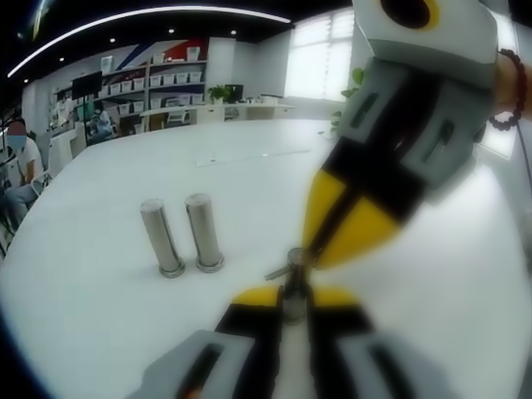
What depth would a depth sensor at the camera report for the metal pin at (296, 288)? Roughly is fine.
11 cm
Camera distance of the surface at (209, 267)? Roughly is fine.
16 cm
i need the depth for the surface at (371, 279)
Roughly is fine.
15 cm
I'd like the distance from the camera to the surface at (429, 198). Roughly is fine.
7 cm
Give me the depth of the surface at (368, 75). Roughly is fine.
9 cm
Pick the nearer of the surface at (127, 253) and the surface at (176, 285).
The surface at (176, 285)
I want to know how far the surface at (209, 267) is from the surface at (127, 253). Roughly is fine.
10 cm
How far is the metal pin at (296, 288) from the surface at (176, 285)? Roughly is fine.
10 cm
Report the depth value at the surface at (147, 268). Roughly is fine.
16 cm
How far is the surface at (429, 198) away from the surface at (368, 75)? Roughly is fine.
8 cm
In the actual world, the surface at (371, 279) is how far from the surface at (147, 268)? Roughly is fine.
21 cm
